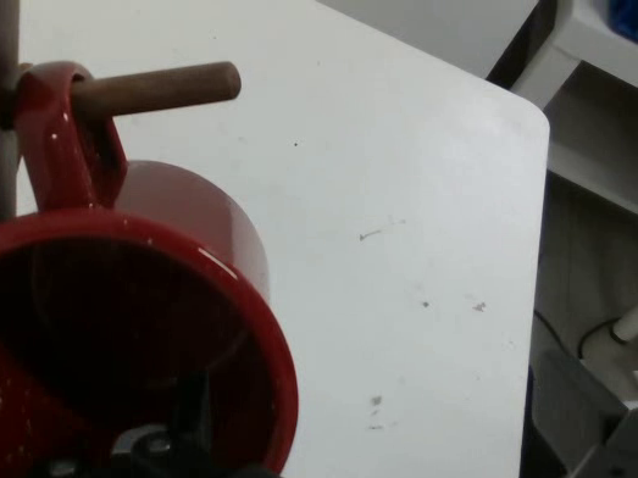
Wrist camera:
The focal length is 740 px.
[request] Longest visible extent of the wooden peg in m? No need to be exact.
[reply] 0.04m
